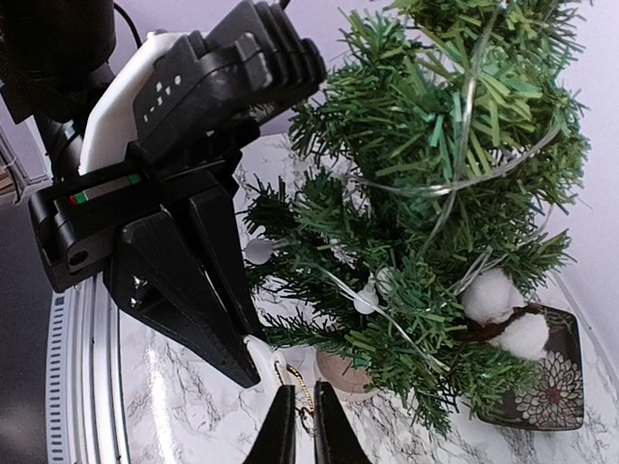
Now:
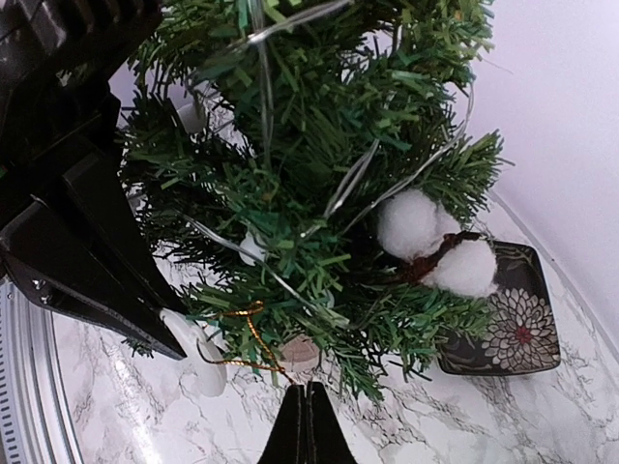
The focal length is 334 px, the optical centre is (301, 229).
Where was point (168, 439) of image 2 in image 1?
[219, 446]
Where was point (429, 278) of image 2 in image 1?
[496, 340]
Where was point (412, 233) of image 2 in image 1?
[490, 303]
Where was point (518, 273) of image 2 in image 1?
[557, 337]
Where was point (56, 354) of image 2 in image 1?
[118, 350]
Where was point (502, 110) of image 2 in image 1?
hidden
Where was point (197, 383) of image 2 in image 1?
[257, 399]
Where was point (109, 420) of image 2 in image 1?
[163, 420]
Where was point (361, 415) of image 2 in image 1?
[400, 448]
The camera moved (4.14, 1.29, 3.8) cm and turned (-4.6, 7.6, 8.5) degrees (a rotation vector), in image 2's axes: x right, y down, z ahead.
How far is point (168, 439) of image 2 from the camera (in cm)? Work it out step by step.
In image 1: (219, 446)
Lens distortion: too large to triangulate
Depth: about 28.9 cm
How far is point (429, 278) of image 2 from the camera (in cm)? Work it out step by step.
In image 1: (496, 340)
Lens distortion: too large to triangulate
Depth: about 16.1 cm
